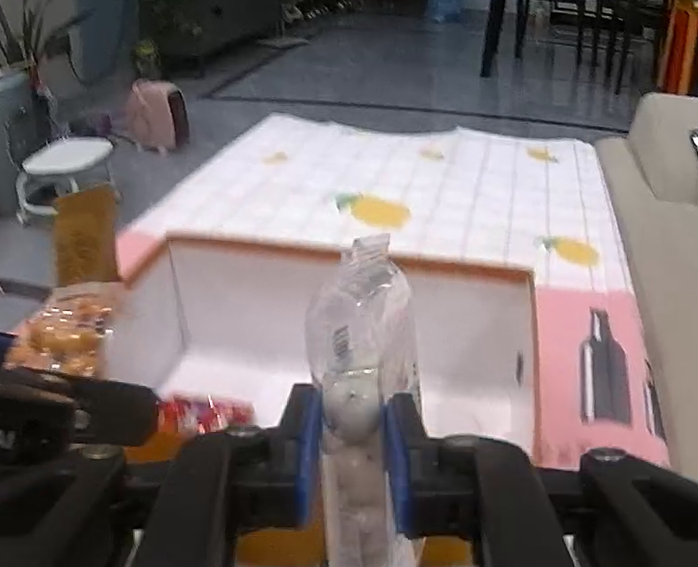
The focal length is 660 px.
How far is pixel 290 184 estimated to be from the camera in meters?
0.918

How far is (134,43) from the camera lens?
3.051m

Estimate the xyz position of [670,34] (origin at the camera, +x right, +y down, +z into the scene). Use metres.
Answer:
(1.385, -1.059, 2.485)

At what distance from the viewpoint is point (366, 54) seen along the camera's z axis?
3681 millimetres

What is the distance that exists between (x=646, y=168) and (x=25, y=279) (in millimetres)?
1377

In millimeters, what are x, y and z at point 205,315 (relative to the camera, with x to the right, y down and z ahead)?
(-124, 28, 569)

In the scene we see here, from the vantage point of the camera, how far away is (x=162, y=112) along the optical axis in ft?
7.069

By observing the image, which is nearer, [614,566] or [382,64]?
[614,566]

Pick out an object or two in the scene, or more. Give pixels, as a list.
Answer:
- clear bag (361, 353)

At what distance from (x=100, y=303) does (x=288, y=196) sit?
694 mm

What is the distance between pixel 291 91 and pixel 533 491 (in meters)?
3.041

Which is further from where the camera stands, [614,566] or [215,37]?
[215,37]

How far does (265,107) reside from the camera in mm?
2766

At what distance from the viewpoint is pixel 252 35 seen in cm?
379.2

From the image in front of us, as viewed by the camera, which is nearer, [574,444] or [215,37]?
[574,444]

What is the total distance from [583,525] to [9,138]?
1.933 m

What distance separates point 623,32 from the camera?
11.475ft

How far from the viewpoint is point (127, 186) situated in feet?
6.516
